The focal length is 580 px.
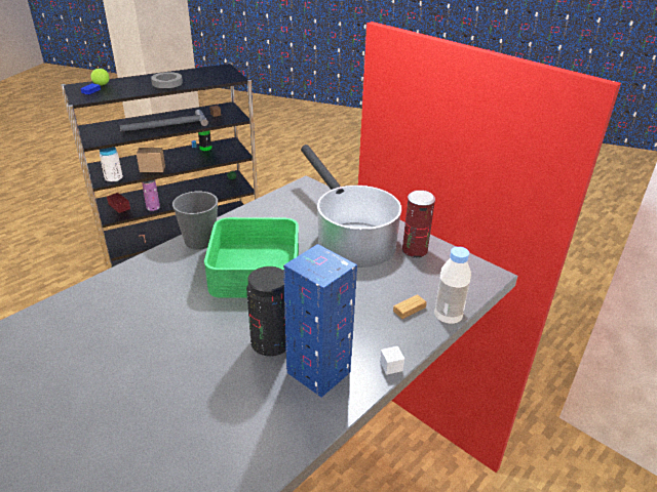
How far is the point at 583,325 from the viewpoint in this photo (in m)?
2.365

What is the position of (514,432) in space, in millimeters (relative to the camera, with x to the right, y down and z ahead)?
(619, 619, 1929)

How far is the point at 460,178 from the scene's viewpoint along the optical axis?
1.434 metres

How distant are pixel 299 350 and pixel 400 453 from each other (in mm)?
1133

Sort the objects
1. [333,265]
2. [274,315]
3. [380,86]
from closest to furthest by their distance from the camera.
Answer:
[333,265], [274,315], [380,86]

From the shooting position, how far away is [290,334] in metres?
0.875

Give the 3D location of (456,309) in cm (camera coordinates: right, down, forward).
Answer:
(22.4, 11.1, 101.7)

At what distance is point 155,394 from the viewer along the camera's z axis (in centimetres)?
89.1

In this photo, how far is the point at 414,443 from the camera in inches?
74.20

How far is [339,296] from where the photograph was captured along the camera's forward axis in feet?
2.651

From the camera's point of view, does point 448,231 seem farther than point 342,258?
Yes

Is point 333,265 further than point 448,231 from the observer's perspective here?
No

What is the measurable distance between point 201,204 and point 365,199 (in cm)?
35.1

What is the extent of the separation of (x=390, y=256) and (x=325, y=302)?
1.410 ft

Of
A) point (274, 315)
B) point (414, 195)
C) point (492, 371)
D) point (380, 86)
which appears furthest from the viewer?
point (492, 371)

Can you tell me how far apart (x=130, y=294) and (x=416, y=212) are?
564mm

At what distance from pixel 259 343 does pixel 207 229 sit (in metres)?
0.333

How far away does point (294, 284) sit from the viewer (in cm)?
81.0

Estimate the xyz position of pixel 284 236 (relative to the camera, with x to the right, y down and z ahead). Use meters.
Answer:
(-0.091, -0.020, 1.210)

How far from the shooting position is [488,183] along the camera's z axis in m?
1.384

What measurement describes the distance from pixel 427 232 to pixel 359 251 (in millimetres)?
143

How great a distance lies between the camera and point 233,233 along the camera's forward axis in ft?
3.947
